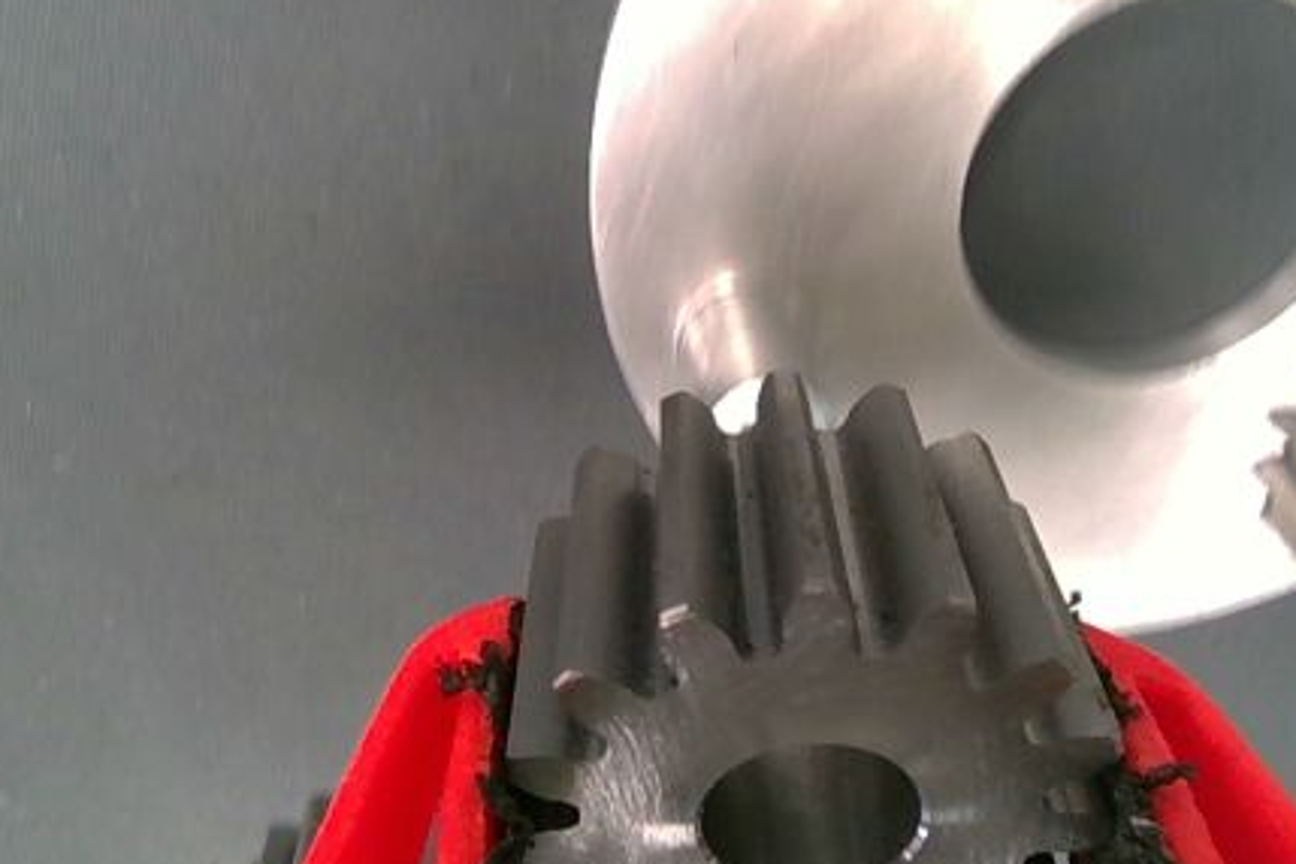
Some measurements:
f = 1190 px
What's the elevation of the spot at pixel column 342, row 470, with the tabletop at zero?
0.00 metres

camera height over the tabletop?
0.14 metres

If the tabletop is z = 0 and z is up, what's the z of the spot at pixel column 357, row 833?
0.09 metres

